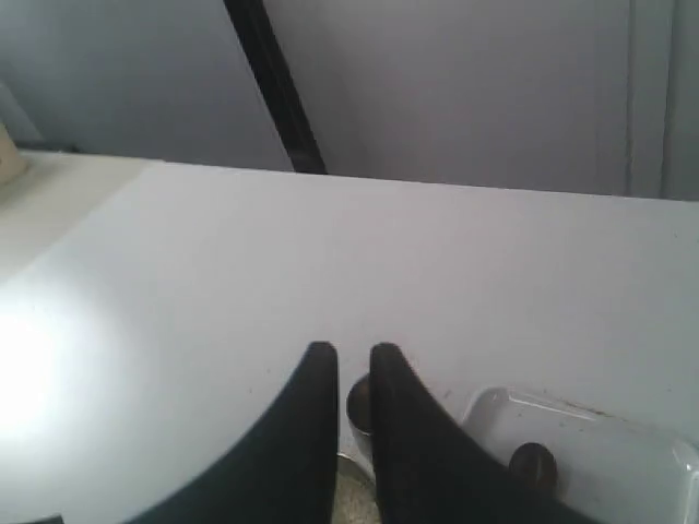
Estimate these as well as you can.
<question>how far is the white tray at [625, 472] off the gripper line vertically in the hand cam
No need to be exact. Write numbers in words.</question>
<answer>down two hundred seventy-four millimetres</answer>
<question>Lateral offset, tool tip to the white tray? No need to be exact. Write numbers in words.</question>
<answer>right two hundred thirty-seven millimetres</answer>
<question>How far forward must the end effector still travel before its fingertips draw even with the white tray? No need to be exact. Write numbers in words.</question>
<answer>two hundred fifty-six millimetres</answer>
